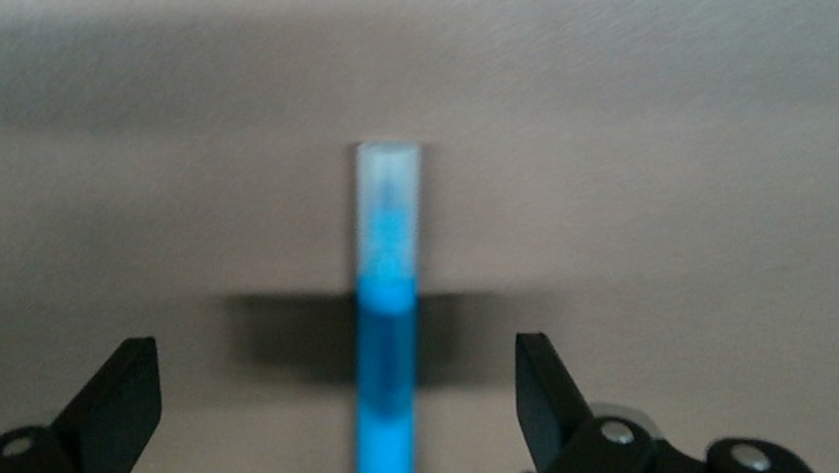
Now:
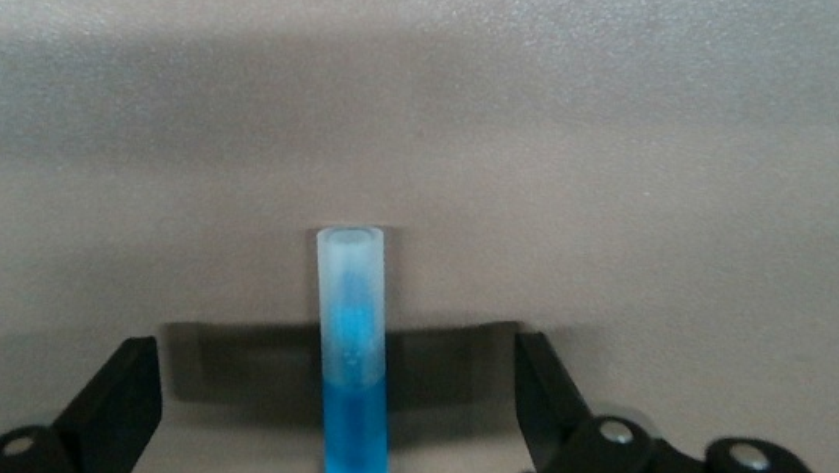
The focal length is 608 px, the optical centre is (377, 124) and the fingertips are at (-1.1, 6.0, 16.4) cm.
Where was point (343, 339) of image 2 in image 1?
[379, 245]
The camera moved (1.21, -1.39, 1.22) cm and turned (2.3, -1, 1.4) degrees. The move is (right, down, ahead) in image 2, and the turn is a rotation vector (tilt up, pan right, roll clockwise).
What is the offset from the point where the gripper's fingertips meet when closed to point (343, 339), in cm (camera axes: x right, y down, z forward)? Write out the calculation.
Match in image 1: (379, 245)
Lens distortion: small
Without the rotation = (379, 245) rotated by (-2.3, 1, -1.4) degrees = (393, 270)
Shift in y = 270 - 339 = -69 px
Pixels from centre = 270 - 124 = 146 px
Depth = (focal length × move down - pixels from centre × move ahead) / shift = (608 × (-1.39) - 146 × 1.22) / (-69) = (-845.12 - 178.12) / (-69) = -1023.24 / (-69) = 14.8 cm
Right of the camera = (x - centre x) × depth / focal length = (343 - 377) × 14.8 / 608 = -0.8 cm
Down from the camera = (y - centre y) × depth / focal length = (339 - 124) × 14.8 / 608 = 5.2 cm
From the fingertips = (right, down, depth) - fingertips = (-0.8, 5.2, 14.8) - (-1.1, 6.0, 16.4) = (0.3, -0.8, -1.6) cm
Would closing now pinch that exact spot? yes
